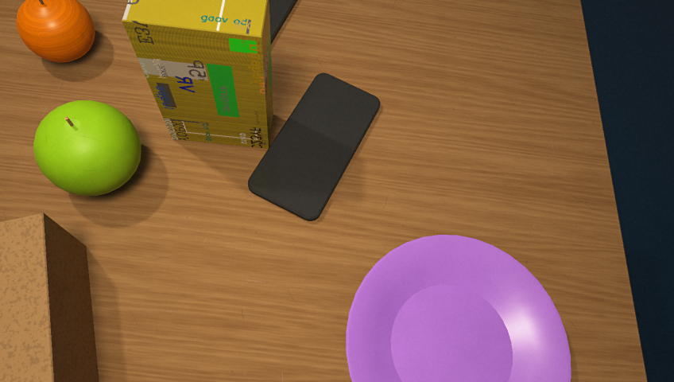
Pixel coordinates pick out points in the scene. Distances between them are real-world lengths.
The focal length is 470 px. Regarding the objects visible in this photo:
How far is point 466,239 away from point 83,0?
47.4 cm

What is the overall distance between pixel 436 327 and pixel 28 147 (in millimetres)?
406

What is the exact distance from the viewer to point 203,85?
37.6cm

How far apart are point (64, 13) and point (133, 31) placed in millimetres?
168

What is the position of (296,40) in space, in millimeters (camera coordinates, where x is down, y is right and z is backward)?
(-165, -45, -523)

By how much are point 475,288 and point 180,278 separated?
0.849ft

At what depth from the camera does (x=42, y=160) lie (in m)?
0.373

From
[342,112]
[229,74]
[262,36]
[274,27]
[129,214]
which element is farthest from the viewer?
[274,27]

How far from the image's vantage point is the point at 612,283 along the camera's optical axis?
1.460 feet

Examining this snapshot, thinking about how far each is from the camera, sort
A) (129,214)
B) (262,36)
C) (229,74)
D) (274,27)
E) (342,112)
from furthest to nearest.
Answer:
1. (274,27)
2. (342,112)
3. (129,214)
4. (229,74)
5. (262,36)

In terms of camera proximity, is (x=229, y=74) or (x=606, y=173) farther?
(x=606, y=173)

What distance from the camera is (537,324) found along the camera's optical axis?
0.407 m

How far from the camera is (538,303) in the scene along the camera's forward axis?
0.410 meters

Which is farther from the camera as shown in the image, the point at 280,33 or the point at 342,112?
the point at 280,33

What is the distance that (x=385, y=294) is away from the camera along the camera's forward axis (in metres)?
0.407

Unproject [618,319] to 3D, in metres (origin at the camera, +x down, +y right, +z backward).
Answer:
(0.117, 0.256, -0.431)

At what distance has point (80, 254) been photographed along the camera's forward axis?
0.391 metres

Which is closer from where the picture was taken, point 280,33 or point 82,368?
point 82,368

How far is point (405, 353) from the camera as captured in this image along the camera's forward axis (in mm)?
396

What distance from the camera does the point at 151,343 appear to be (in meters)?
0.383

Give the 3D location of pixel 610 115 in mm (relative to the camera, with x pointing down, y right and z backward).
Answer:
(-261, 950, -1650)

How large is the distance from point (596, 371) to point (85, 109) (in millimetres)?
482

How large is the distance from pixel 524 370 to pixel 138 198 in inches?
14.50
